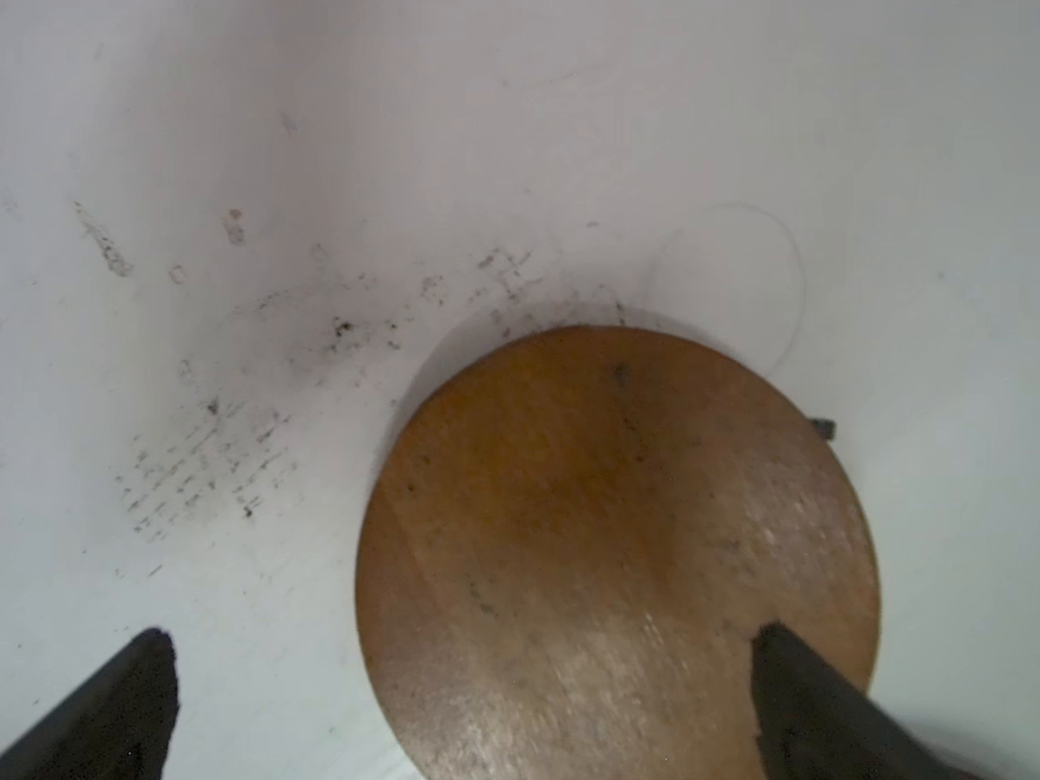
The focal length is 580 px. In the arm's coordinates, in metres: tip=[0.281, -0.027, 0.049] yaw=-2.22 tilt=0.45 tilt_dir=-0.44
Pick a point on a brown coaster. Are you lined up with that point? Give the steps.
Brown coaster: at (606, 513)
Where the gripper would land: (479, 574)
Gap right in the image ≈ 0.028 m
Gap up in the image ≈ 0.013 m
Image right, in the arm's axes = (cos(yaw), sin(yaw)) = (cos(-2.22), sin(-2.22)) = (-0.605, -0.797)
Image up, in the arm's axes = (-sin(yaw), cos(yaw)) = (0.797, -0.605)
Move = gap right * image right + gap up * image up = 0.028 * (-0.605, -0.797) + 0.013 * (0.797, -0.605) = (-0.007, -0.030) m
New position = tip + move = (0.281, -0.027) + (-0.007, -0.030) = (0.274, -0.057) m
Length of the move = sqrt((-0.007)^2 + (-0.030)^2) = 0.031 m
Lined up (within 0.02 m)? 0.031 >= 0.02, so no
